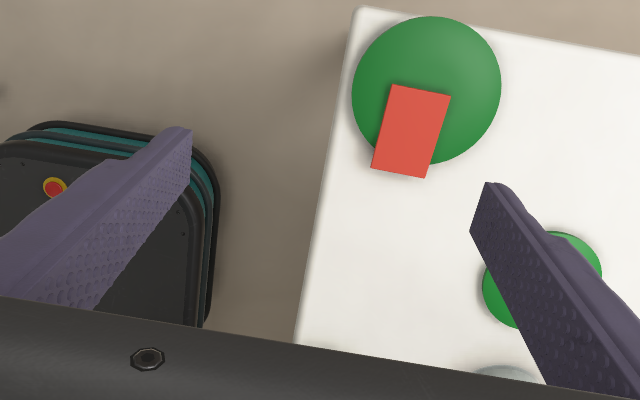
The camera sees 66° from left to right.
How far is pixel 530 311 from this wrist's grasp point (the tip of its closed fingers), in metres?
0.092

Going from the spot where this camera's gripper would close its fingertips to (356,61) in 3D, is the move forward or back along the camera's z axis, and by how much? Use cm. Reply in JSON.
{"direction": "forward", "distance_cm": 19.6}

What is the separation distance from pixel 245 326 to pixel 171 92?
686 mm

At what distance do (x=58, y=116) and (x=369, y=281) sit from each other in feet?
3.361

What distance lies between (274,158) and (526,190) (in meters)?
0.839

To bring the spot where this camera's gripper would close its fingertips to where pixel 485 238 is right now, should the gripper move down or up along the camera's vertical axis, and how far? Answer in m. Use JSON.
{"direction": "down", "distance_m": 0.023}

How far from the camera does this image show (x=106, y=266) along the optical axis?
13.2 centimetres

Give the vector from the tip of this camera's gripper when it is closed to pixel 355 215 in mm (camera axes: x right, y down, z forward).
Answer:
(27, 22, 252)

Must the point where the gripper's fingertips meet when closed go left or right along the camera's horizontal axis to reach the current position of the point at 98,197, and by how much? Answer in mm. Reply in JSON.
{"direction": "left", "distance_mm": 66}

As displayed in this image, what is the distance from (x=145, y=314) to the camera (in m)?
1.094

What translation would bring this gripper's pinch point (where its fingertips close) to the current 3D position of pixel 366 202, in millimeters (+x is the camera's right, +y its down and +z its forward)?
(36, 10, 246)

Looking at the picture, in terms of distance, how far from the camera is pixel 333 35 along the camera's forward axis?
1.102m

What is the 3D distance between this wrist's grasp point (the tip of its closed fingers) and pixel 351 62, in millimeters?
224

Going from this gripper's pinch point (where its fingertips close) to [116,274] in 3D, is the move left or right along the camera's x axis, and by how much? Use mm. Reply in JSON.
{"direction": "left", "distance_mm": 65}

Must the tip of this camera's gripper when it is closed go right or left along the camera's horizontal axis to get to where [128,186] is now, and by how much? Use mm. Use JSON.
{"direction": "left", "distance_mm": 62}

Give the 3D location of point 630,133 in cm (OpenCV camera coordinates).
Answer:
(26.2, -5.6, 41.9)

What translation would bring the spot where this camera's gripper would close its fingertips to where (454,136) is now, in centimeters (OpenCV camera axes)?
(10.4, -4.5, 20.1)

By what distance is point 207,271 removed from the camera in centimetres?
115.3

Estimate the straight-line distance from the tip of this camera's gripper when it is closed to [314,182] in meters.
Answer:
1.038

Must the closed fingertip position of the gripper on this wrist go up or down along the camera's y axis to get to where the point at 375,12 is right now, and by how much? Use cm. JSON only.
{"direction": "up", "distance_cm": 14.0}
